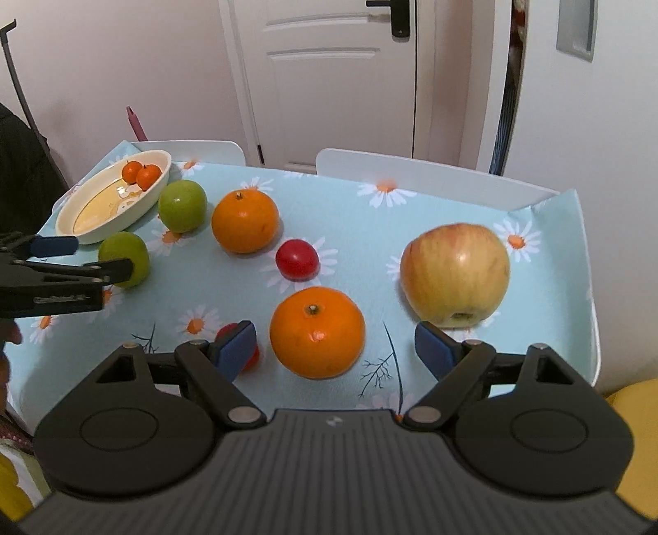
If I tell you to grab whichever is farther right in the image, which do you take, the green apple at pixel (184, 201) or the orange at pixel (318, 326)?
the orange
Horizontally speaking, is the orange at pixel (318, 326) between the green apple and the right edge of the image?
yes
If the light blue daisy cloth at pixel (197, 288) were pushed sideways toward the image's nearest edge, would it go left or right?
left
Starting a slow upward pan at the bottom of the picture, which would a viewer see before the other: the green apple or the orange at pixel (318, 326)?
the orange
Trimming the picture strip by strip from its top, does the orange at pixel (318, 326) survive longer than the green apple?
yes
